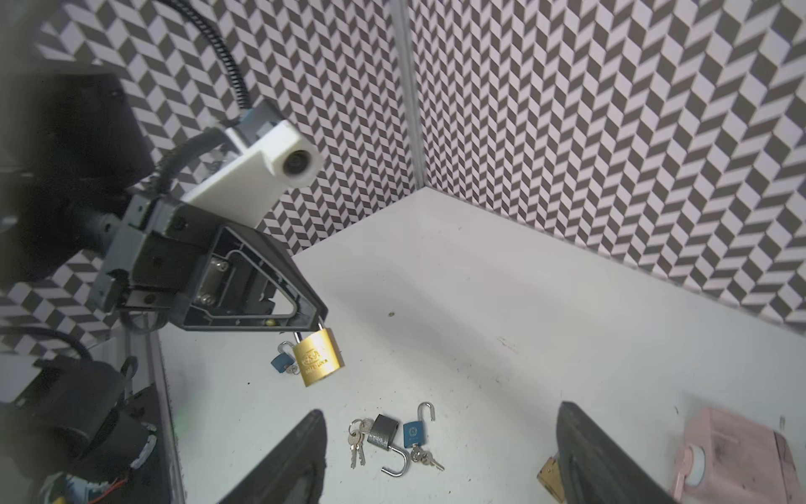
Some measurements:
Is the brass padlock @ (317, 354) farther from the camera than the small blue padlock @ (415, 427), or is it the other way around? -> The small blue padlock is the farther one.
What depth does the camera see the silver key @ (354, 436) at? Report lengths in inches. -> Roughly 13.6 inches from the viewpoint.
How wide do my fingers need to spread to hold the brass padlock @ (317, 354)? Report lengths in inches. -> Looks like 1.0 inches.
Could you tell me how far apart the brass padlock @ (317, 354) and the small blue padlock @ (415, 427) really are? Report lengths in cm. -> Somewhere around 22.8 centimetres.
